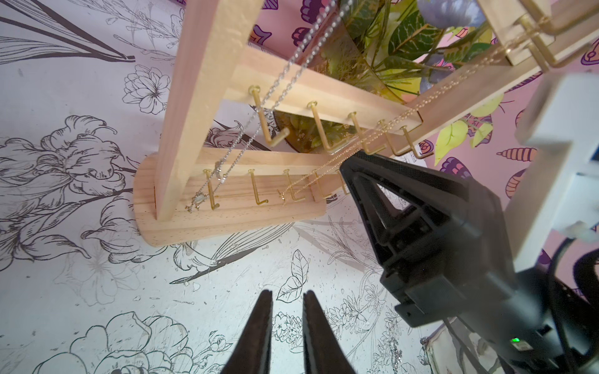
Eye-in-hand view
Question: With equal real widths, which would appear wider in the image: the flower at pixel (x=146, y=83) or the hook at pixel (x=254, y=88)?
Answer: the hook

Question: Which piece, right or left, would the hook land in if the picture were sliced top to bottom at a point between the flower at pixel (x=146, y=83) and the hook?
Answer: right

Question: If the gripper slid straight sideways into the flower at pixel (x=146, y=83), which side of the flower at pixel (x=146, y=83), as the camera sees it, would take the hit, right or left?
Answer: right

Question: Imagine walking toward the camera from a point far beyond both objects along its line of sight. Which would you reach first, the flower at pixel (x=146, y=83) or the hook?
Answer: the flower

